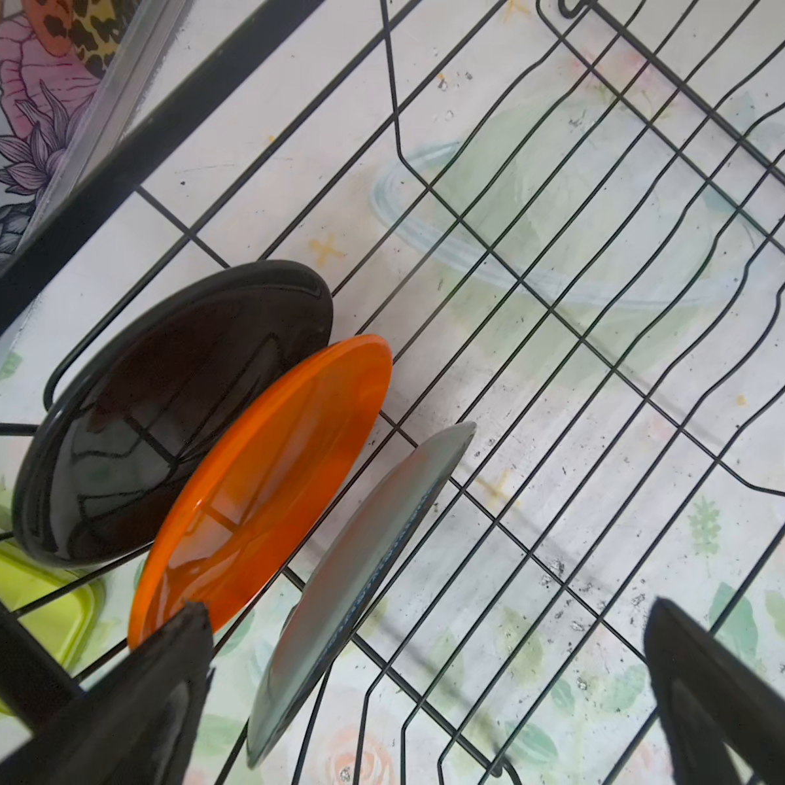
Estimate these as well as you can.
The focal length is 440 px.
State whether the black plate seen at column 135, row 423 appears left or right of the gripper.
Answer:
left
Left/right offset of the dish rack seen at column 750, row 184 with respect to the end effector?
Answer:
right: 22.6 centimeters
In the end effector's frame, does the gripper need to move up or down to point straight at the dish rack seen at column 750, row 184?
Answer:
up
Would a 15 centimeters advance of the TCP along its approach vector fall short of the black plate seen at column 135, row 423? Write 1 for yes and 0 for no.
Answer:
0
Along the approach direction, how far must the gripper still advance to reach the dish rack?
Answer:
~26.6 centimeters
